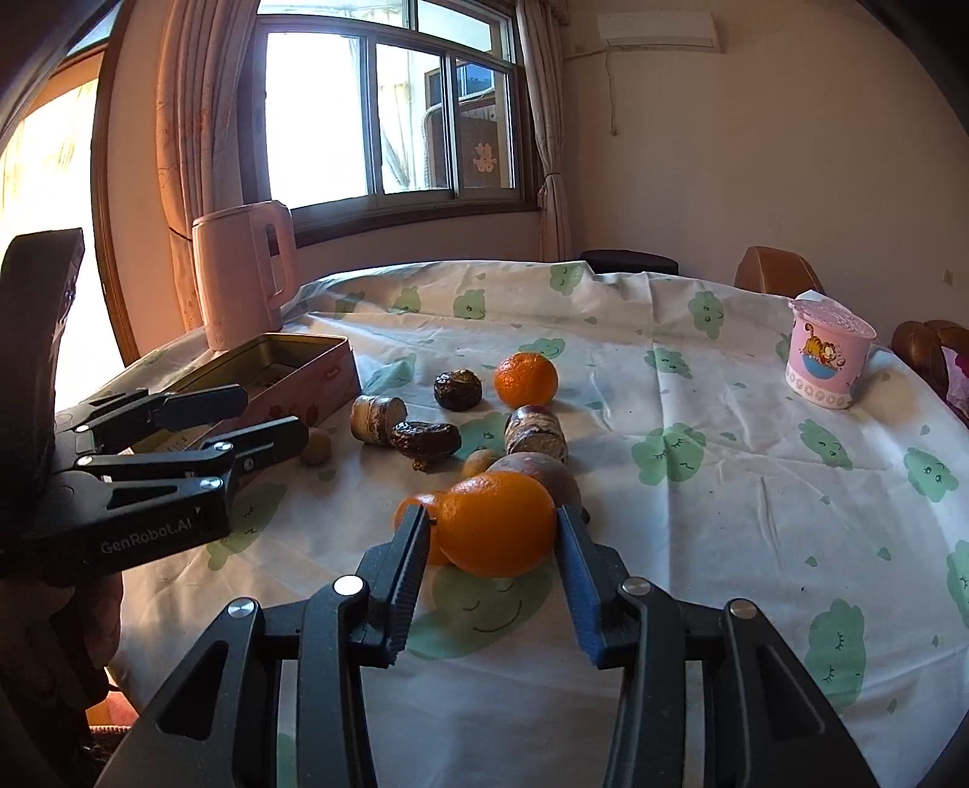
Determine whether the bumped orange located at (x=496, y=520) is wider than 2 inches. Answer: Nope
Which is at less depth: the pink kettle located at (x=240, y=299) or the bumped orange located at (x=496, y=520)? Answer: bumped orange
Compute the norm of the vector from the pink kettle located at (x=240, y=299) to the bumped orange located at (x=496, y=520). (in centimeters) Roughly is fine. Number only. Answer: 54
